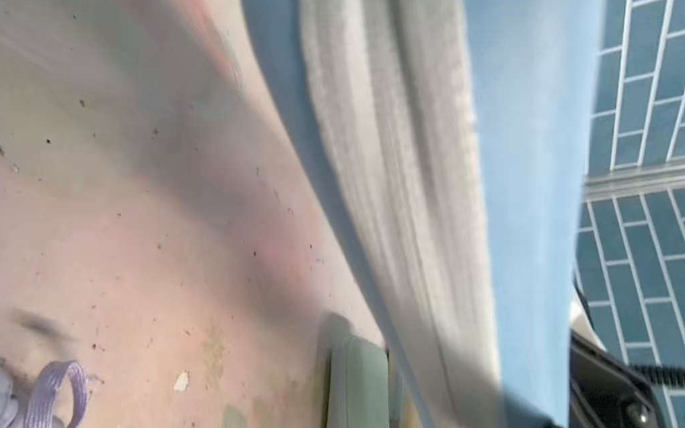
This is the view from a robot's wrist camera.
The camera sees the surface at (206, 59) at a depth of 12.5 in.
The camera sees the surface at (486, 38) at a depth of 2.2 in.
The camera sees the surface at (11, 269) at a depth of 7.4 in.
